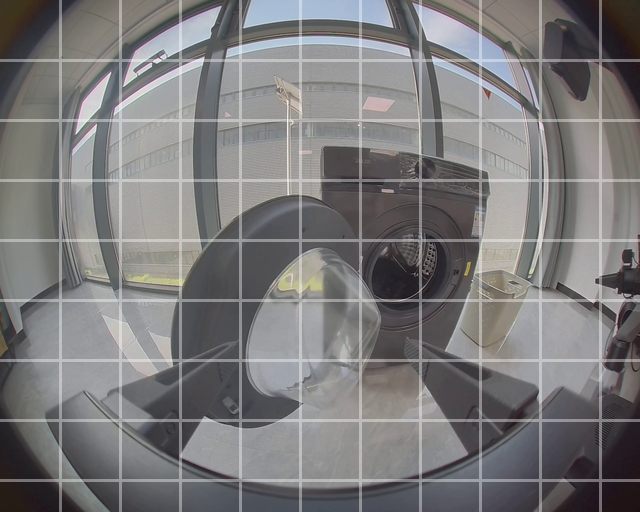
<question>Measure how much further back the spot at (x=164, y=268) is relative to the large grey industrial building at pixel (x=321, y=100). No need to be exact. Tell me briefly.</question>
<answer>Around 0.34 m, I think.</answer>
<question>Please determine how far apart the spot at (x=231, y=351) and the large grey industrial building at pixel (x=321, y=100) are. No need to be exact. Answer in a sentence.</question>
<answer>They're about 1.28 m apart.</answer>
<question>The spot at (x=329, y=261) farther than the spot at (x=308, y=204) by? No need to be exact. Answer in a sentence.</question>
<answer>It's 0.04 m deeper.</answer>
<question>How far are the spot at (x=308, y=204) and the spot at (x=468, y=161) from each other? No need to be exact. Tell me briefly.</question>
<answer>~1.37 m</answer>
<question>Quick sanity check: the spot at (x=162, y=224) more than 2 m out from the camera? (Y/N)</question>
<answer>N</answer>
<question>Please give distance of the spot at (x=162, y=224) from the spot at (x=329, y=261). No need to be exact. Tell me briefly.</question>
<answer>roughly 1.51 m</answer>
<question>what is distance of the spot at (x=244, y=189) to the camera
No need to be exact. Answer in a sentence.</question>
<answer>The camera is 1.04 m from the spot at (x=244, y=189).</answer>
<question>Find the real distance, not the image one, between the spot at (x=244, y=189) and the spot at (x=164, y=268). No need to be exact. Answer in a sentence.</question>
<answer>It comes to 1.03 m.</answer>
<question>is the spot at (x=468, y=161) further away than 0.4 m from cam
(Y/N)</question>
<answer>Y</answer>
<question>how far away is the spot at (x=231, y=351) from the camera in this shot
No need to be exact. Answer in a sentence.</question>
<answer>It's about 0.09 m away.</answer>
